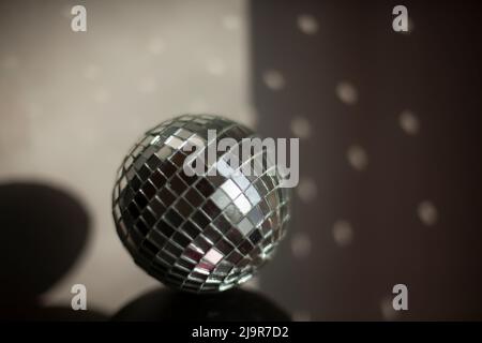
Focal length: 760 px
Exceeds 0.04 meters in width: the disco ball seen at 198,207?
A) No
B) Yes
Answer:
B)
